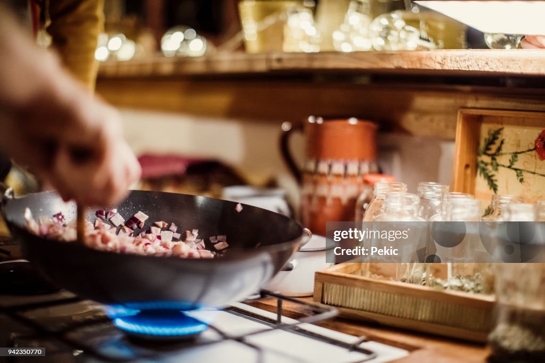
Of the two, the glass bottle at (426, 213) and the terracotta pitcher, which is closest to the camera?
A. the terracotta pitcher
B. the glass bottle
B
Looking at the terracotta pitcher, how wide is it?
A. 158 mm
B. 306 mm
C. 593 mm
A
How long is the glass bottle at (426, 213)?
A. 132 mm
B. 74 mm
A
